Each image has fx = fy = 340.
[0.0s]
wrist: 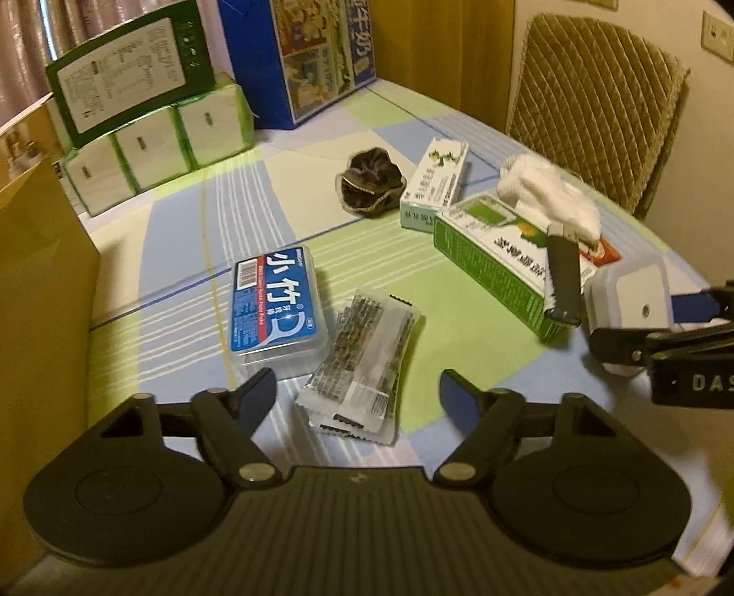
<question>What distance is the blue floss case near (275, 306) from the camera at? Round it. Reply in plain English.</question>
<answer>The estimated depth of the blue floss case near (275, 306) from the camera is 19 cm.</answer>
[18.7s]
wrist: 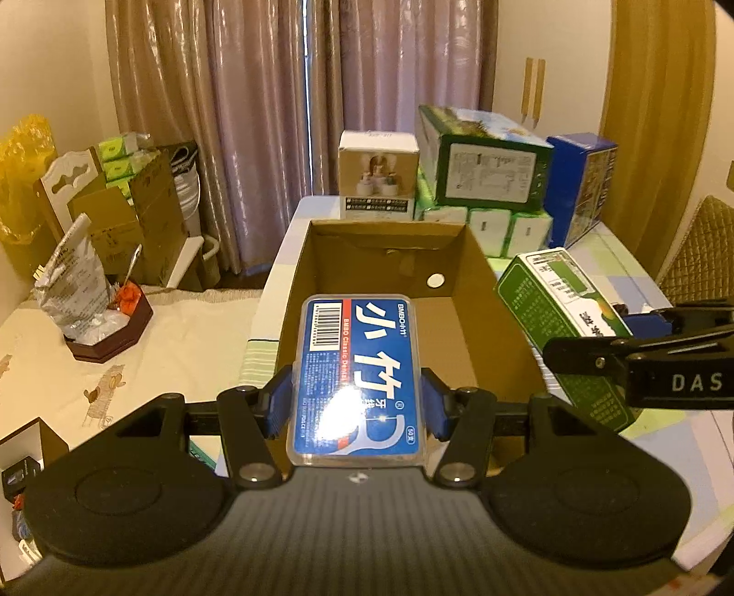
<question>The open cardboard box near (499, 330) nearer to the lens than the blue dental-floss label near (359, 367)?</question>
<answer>no</answer>
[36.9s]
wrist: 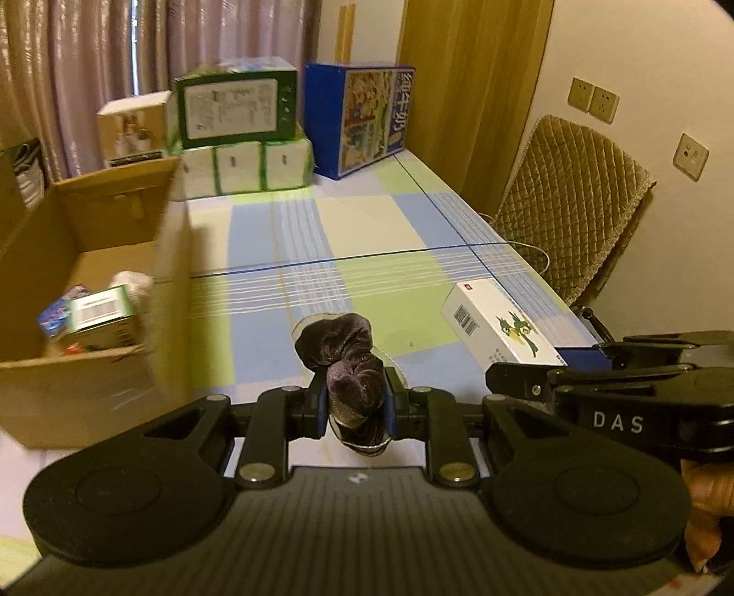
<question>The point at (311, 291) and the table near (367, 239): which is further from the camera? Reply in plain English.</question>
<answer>Checking the point at (311, 291) against the table near (367, 239), the farther from the camera turns out to be the table near (367, 239).</answer>
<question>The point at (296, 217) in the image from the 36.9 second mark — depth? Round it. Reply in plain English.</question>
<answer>The distance between the lens and the point at (296, 217) in the image from the 36.9 second mark is 54 cm.</answer>
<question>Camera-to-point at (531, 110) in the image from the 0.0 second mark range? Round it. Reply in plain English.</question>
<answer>From the lens, the point at (531, 110) in the image from the 0.0 second mark is about 70 cm away.</answer>
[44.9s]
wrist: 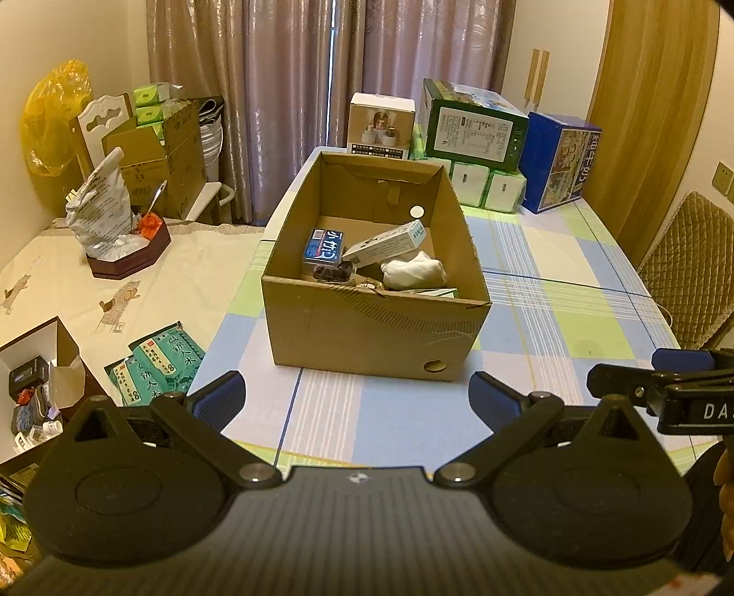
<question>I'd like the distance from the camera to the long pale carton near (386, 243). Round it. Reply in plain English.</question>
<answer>Judging by eye, the long pale carton near (386, 243) is 45 cm from the camera.</answer>
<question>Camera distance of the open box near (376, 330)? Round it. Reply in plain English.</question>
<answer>Relative to the camera, the open box near (376, 330) sits at a depth of 33 cm.</answer>
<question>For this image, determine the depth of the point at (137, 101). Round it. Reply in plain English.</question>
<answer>The distance between the lens and the point at (137, 101) is 105 cm.</answer>
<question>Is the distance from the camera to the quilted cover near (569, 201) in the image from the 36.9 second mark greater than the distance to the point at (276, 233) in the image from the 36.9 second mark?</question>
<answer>yes</answer>
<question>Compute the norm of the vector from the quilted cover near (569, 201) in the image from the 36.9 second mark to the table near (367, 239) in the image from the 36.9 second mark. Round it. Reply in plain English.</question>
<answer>The real-world distance between the quilted cover near (569, 201) in the image from the 36.9 second mark and the table near (367, 239) in the image from the 36.9 second mark is approximately 66 cm.</answer>
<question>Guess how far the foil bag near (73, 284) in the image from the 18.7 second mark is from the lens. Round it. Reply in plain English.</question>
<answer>The image puts the foil bag near (73, 284) in the image from the 18.7 second mark at a depth of 74 cm.</answer>
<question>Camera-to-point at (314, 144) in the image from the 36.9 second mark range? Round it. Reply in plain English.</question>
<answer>The camera sees the point at (314, 144) in the image from the 36.9 second mark at a depth of 63 cm.</answer>
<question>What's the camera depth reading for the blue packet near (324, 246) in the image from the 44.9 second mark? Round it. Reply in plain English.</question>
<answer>Relative to the camera, the blue packet near (324, 246) in the image from the 44.9 second mark sits at a depth of 50 cm.</answer>
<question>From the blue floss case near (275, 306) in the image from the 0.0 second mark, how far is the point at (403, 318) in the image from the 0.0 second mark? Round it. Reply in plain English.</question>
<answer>In the real scene, the blue floss case near (275, 306) in the image from the 0.0 second mark and the point at (403, 318) in the image from the 0.0 second mark are separated by 7 cm, point to point.</answer>
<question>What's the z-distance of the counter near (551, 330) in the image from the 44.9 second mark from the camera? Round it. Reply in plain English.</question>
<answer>The counter near (551, 330) in the image from the 44.9 second mark lies at roughly 46 cm from the camera.</answer>
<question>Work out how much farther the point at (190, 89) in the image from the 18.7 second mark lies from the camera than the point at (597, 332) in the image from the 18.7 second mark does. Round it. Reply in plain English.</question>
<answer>Compared with the point at (597, 332) in the image from the 18.7 second mark, the point at (190, 89) in the image from the 18.7 second mark is farther from the lens by 107 cm.</answer>
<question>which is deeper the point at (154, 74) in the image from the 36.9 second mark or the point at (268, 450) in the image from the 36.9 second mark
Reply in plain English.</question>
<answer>Looking at the point at (154, 74) in the image from the 36.9 second mark and the point at (268, 450) in the image from the 36.9 second mark, the one further back is the point at (154, 74) in the image from the 36.9 second mark.</answer>
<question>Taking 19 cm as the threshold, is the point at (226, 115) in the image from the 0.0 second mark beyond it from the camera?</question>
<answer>yes</answer>
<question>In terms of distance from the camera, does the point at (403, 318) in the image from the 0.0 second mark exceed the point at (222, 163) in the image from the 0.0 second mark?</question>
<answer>no</answer>
